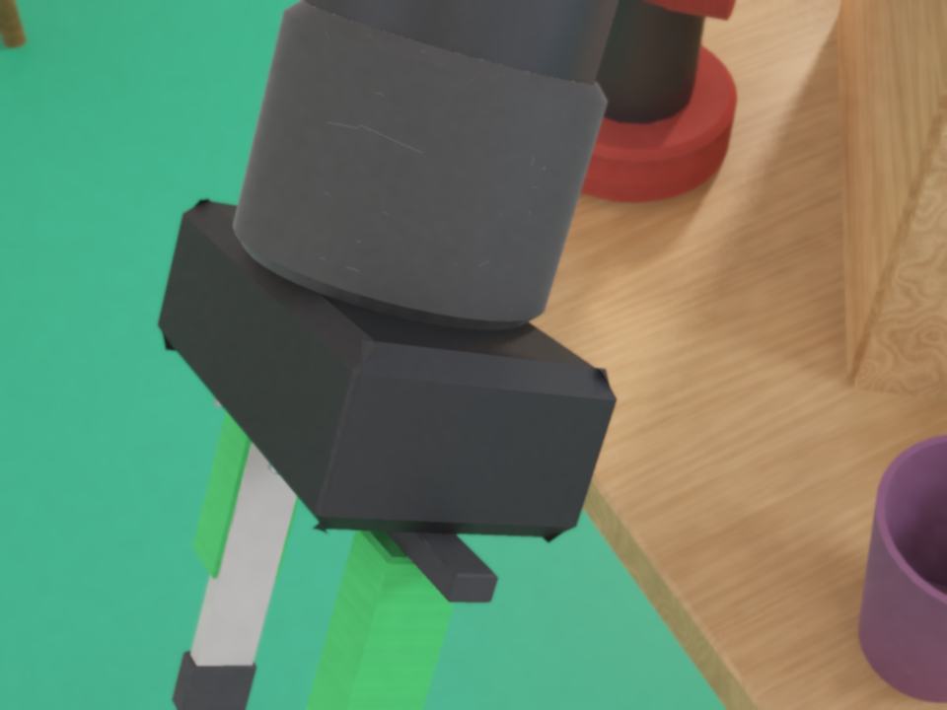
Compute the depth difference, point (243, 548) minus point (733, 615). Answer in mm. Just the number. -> -216
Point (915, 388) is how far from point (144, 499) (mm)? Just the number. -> 865
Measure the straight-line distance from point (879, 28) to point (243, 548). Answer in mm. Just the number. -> 440
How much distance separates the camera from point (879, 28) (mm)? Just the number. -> 656
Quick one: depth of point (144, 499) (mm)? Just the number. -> 1324
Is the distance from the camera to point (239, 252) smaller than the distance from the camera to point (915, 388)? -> Yes.
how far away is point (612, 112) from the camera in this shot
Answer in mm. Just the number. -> 688
